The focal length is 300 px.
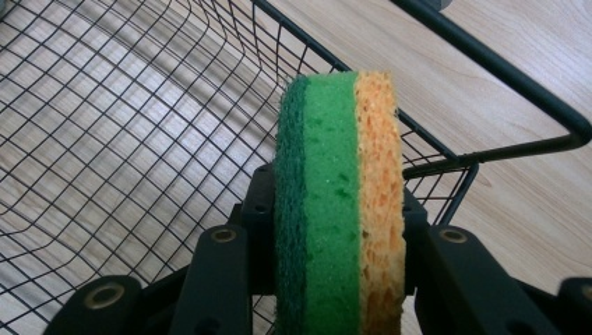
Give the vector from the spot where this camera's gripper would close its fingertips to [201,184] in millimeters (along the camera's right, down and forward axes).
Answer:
(-60, 1, 54)

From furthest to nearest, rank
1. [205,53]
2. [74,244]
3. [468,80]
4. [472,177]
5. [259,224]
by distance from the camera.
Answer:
[468,80] > [205,53] > [74,244] > [472,177] > [259,224]

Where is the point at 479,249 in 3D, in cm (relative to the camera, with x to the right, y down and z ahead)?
(4.2, 1.9, 6.9)

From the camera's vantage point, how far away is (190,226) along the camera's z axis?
162 mm

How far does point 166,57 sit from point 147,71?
0.045 feet

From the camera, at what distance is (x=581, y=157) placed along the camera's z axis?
8.10 inches

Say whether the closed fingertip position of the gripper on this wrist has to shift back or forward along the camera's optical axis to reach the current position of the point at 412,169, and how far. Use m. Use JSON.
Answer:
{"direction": "forward", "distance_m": 0.029}

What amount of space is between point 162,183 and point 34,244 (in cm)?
6.8

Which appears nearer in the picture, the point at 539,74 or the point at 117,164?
the point at 117,164

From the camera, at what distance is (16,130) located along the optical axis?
0.512 feet

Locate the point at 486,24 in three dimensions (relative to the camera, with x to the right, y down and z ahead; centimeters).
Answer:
(13.5, -10.2, 21.2)

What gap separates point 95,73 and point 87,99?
1.6cm

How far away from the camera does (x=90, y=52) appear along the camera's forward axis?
0.554 ft

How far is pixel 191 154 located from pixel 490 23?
0.222 meters

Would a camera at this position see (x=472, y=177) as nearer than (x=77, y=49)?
Yes

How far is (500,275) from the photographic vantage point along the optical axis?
0.197 ft

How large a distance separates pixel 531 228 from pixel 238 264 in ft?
0.685

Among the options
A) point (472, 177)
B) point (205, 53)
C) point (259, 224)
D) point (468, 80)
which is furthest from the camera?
point (468, 80)

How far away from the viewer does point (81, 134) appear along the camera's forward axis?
161 millimetres

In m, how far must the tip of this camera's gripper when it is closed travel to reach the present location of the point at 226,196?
0.072

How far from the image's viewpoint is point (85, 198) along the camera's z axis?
6.18 inches

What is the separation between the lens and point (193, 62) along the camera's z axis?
17.6 centimetres

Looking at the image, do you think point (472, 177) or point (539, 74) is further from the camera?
point (539, 74)

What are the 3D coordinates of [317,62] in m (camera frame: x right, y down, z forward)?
(0.014, -0.066, 0.188)

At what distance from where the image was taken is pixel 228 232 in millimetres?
77

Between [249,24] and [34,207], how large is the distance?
0.504ft

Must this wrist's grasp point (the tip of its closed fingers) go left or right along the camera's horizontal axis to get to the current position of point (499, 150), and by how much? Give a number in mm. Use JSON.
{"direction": "right", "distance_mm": 52}
